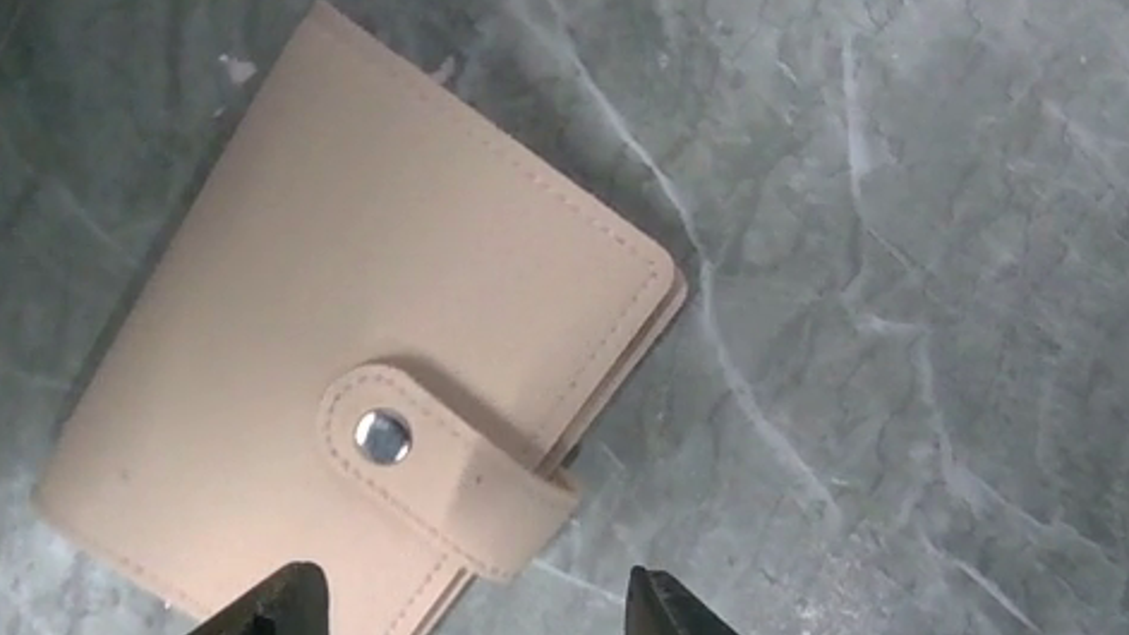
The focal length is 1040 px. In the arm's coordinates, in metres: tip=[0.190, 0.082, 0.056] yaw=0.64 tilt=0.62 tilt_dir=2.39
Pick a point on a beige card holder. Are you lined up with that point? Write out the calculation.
Beige card holder: at (401, 315)
Where the gripper would land if lowered straight down: (508, 525)
Error right in the picture ≈ -0.019 m
Error up in the picture ≈ 0.037 m
Picture right, in the arm's axes = (cos(yaw), sin(yaw)) = (cos(0.64), sin(0.64)) = (0.802, 0.597)
Picture up, in the arm's axes = (-sin(yaw), cos(yaw)) = (-0.597, 0.802)
Move = error right * picture right + error up * picture up = -0.019 * (0.802, 0.597) + 0.037 * (-0.597, 0.802) = (-0.037, 0.018) m
Target = tip + move = (0.190, 0.082) + (-0.037, 0.018) = (0.153, 0.100) m
Length of the move = sqrt((-0.037)^2 + 0.018^2) = 0.041 m
Lined up (within 0.02 m)? 0.041 >= 0.02, so no
